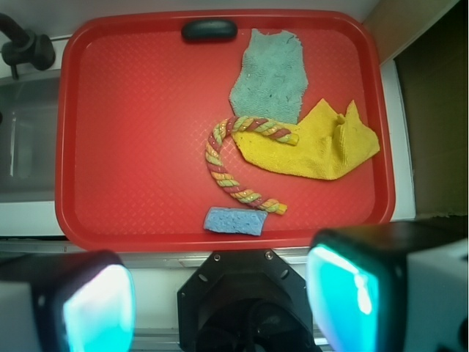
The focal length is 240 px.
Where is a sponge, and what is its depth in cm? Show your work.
Location: (234, 220)
Endpoints: (205, 218), (263, 223)
Size in pixels = √((263 − 205)² + (223 − 218)²) = 58 px
Real size ≈ 6.4 cm
Depth = focal length × real size / size in pixels = 240 × 6.4 / 58 = 26.5 cm
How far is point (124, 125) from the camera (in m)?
0.292
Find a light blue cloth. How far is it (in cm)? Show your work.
Location: (271, 73)
Endpoints: (242, 67), (307, 85)
Size in pixels = √((307 − 242)² + (85 − 67)²) = 67 px
Real size ≈ 8.4 cm
Depth = focal length × real size / size in pixels = 240 × 8.4 / 67 = 30.1 cm
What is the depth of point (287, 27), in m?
0.304
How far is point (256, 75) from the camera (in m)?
0.294
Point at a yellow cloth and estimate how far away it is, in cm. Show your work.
Location: (322, 147)
Endpoints: (258, 166), (364, 125)
Size in pixels = √((364 − 258)² + (166 − 125)²) = 114 px
Real size ≈ 13.8 cm
Depth = focal length × real size / size in pixels = 240 × 13.8 / 114 = 29.1 cm
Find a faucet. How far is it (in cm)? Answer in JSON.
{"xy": [26, 48], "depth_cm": 26.9}
